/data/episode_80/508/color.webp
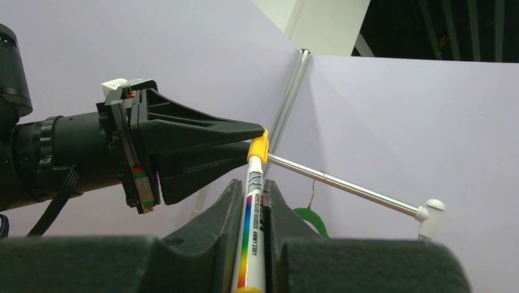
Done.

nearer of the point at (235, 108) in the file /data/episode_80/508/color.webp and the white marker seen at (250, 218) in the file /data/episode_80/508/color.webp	the white marker seen at (250, 218) in the file /data/episode_80/508/color.webp
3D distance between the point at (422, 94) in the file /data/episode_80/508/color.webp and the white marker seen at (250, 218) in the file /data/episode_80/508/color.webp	76.5 cm
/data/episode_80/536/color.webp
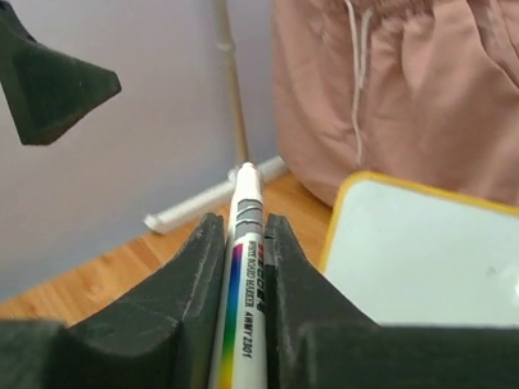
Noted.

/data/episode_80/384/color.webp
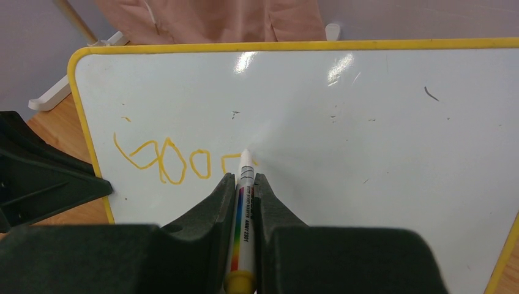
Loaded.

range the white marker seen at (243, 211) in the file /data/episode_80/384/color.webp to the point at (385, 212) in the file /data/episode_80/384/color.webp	14.2 cm
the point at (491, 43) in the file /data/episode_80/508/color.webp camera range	224.4 cm
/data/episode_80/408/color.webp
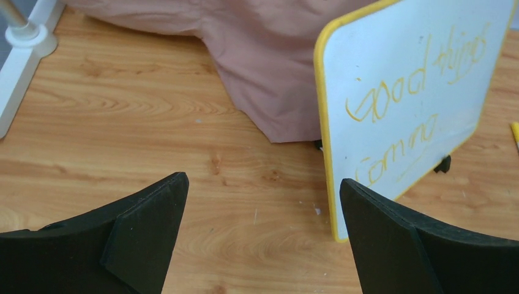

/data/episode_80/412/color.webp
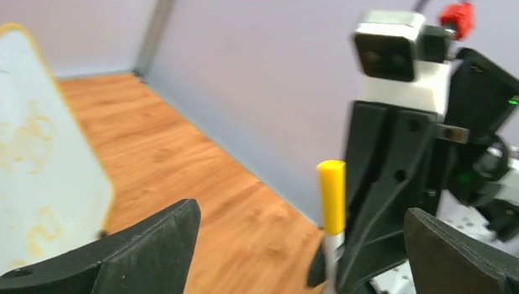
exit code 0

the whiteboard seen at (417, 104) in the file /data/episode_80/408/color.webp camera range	31.1 cm
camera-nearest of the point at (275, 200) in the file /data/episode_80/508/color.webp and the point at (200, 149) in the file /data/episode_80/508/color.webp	the point at (275, 200) in the file /data/episode_80/508/color.webp
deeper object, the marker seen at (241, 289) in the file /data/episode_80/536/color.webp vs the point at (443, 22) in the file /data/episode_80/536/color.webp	the point at (443, 22) in the file /data/episode_80/536/color.webp
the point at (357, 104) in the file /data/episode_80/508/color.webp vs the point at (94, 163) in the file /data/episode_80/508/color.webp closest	the point at (94, 163) in the file /data/episode_80/508/color.webp
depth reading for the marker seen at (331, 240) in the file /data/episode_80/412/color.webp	19.0 cm
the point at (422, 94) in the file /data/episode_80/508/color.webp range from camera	73.1 cm
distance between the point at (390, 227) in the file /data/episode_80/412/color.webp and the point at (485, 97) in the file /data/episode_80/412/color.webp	13.3 cm
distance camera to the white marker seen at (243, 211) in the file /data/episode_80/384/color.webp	10.7 cm
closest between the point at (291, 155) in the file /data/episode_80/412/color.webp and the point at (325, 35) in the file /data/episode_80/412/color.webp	the point at (325, 35) in the file /data/episode_80/412/color.webp
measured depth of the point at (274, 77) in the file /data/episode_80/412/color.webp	87.5 cm
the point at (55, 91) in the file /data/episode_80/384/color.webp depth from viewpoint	54.4 cm
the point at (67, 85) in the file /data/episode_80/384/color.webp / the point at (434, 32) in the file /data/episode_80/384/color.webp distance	70.3 cm
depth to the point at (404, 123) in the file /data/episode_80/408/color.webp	31.3 cm
